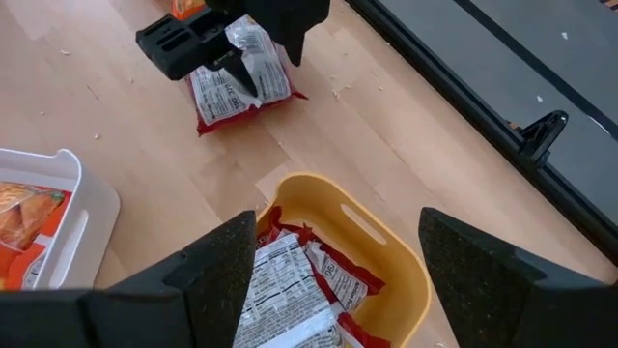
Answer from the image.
Query: teleop check: sideways distance from claw to the orange bin at (316, 204)? No need to be exact.
Result: left 3mm
Query: How far forward of the tool tip is the orange bin at (316, 204), along the tool axis? No need to be exact.
Result: 160mm
